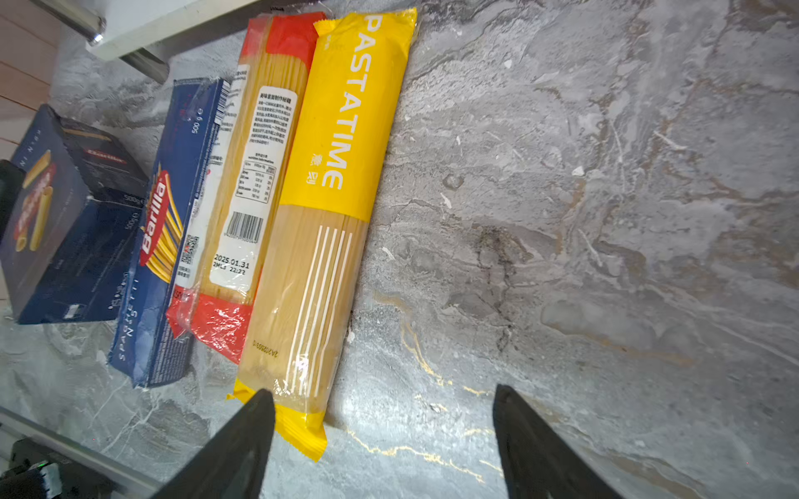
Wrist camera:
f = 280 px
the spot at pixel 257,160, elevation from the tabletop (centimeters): 3
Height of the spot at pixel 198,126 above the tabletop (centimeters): 4
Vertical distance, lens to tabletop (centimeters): 19
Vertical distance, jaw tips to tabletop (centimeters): 10
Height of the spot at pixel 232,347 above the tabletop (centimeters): 2
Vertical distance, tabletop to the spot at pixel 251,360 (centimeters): 3
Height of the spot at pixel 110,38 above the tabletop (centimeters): 7
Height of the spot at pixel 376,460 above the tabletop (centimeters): 0
